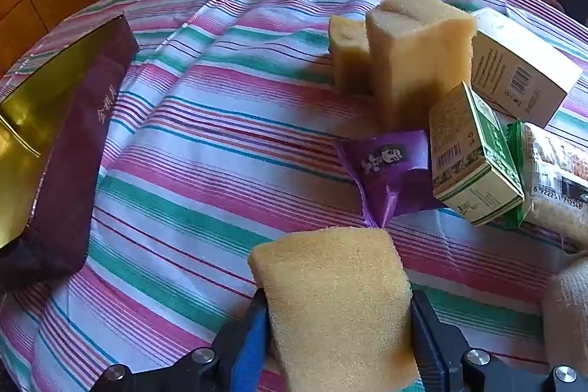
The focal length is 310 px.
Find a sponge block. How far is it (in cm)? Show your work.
Location: (336, 288)
Endpoints: (272, 334), (411, 291)
Span in pixels = sqrt((411 - 272)**2 + (334 - 291)**2) = 145 px
Physical span ~ 5.4 cm
Depth = focal length * physical span / span in pixels = 310 * 5.4 / 145 = 11.5 cm
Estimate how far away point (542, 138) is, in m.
0.128
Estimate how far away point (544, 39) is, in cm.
25.8
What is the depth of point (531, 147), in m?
0.127
